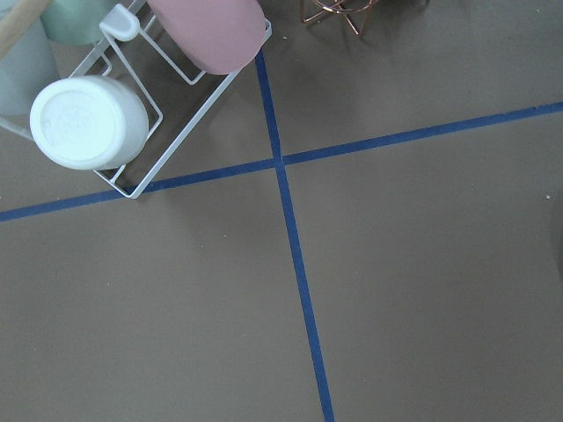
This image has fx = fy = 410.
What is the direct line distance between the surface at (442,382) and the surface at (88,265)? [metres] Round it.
0.38 m
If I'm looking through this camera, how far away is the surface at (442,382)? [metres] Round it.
0.40 m
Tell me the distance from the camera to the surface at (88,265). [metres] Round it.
0.43 m
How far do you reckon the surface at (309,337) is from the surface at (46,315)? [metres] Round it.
0.28 m
